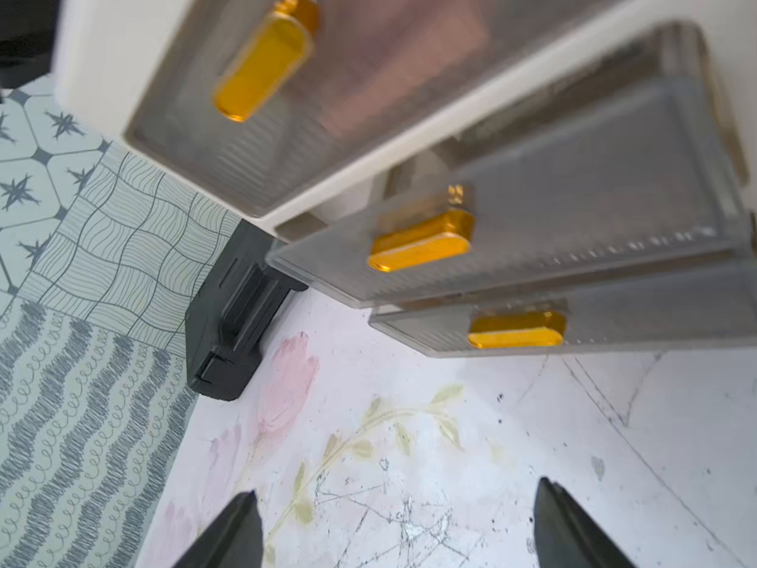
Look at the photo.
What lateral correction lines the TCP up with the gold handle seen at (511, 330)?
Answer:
Right 5.3 centimetres.
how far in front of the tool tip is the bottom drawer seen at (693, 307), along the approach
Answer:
7.2 centimetres.
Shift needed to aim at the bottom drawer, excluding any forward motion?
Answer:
Right 11.3 centimetres; up 0.9 centimetres.
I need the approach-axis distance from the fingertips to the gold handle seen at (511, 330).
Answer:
9.8 centimetres.
